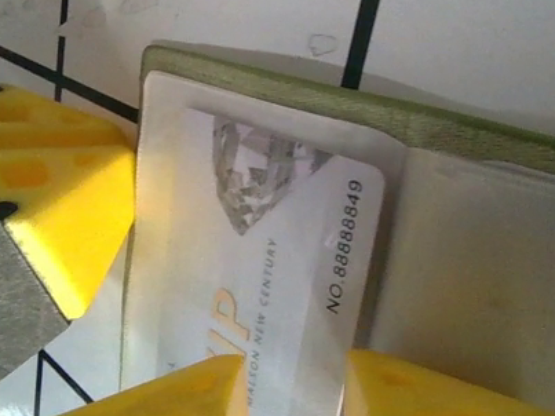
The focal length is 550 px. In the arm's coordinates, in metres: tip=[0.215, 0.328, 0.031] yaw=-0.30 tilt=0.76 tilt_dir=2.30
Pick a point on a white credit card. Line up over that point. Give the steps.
White credit card: pixel (274, 215)
Where the gripper would land: (327, 361)
Gap right in the picture ≈ -0.012 m
Gap up in the picture ≈ 0.027 m
Picture right, in the arm's axes = (cos(yaw), sin(yaw)) = (cos(-0.30), sin(-0.30)) = (0.955, -0.296)
Picture up, in the arm's axes = (-sin(yaw), cos(yaw)) = (0.296, 0.955)
Move = gap right · picture right + gap up · picture up = -0.012 · (0.955, -0.296) + 0.027 · (0.296, 0.955) = (-0.003, 0.029) m
New position = tip + move = (0.215, 0.328) + (-0.003, 0.029) = (0.212, 0.357) m
Length of the move = √((-0.003)² + 0.029²) = 0.029 m
Lined up before moving (within 0.02 m)? 0.029 ≥ 0.02, so no
